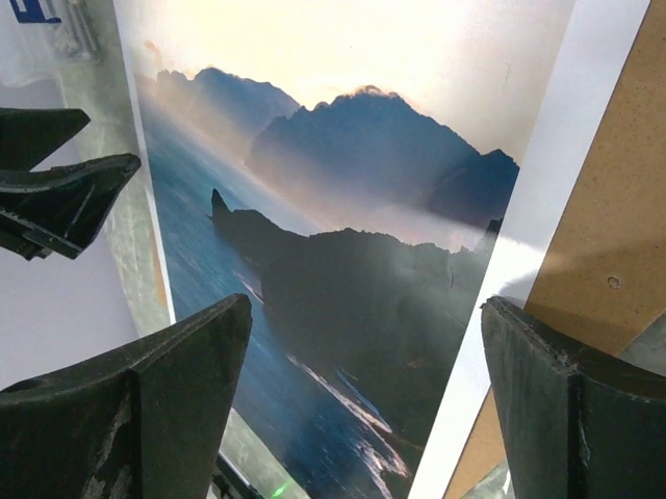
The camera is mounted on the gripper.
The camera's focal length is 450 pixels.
Estimate the distance from the camera to the surface at (187, 450). Don't use digits. ten centimetres
What's the distance from my viewpoint to the surface at (438, 200)? Don't use digits. fifteen centimetres
Let me know the depth of the surface at (358, 251). Don't use digits. twenty centimetres
distance from camera to the surface at (490, 25)? Don't use digits. twelve centimetres
Distance of the surface at (164, 458) from the lens? Don't use digits. ten centimetres
What's the range from the camera to the surface at (651, 224)? Don't use digits. eleven centimetres
what is distance of the surface at (662, 247) to the camera
Don't use digits. eleven centimetres
dist the surface at (651, 224) to the surface at (438, 200)? Don't use digits. seven centimetres
